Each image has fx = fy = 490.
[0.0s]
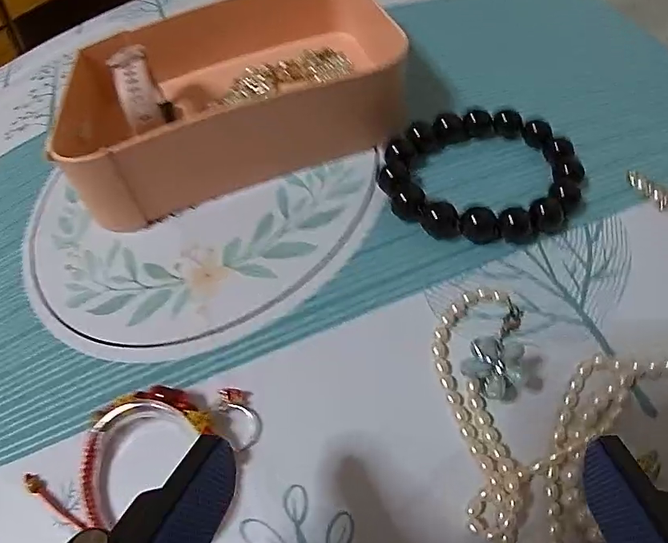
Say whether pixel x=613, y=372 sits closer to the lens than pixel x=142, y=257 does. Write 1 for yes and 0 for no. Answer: 1
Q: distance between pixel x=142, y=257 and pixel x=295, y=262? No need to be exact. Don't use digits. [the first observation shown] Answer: Three inches.
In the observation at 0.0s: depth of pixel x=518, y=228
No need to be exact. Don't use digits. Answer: Seven inches.
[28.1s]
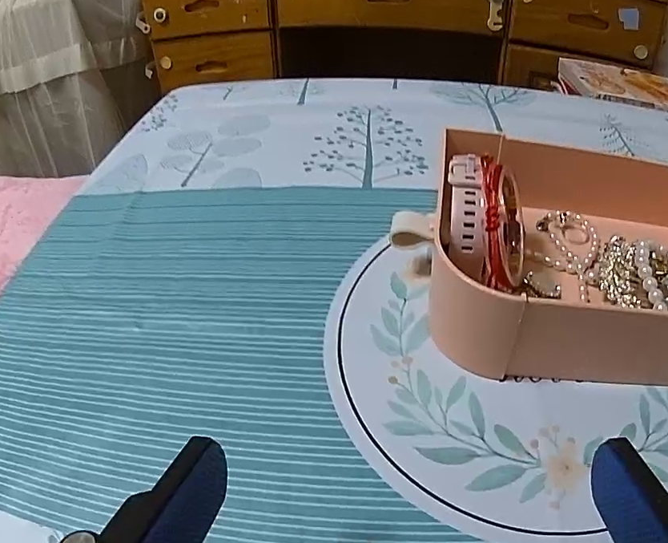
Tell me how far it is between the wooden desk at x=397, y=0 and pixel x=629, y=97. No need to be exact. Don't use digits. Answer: Twenty inches.
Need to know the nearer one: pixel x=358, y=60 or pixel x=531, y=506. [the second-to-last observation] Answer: Pixel x=531, y=506.
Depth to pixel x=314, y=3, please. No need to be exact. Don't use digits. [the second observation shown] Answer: Thirty-eight inches.
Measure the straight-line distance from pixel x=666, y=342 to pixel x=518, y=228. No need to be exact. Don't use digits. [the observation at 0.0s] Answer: Three inches.
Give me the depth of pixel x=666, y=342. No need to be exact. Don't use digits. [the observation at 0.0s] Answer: Six inches.
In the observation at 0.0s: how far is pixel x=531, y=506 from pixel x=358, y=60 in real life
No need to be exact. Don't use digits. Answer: Ten inches.
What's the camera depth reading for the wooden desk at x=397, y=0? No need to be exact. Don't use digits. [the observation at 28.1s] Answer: Thirty-six inches.
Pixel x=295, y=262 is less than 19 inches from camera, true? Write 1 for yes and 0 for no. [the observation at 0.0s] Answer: 1
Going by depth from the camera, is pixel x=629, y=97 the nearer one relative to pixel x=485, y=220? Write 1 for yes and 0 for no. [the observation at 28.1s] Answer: 0
